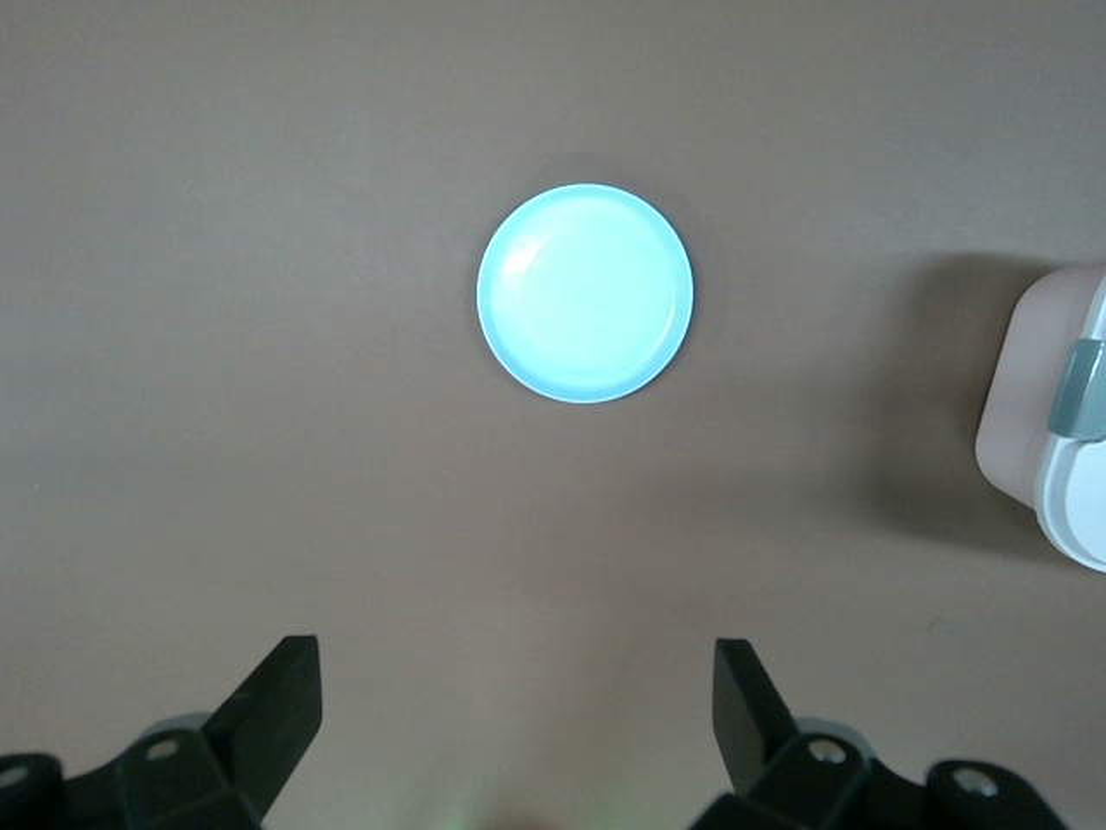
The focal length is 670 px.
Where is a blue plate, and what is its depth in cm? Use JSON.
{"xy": [584, 268], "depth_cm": 58.3}
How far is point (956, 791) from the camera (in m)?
0.09
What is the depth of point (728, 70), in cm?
55.4
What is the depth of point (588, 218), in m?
0.57
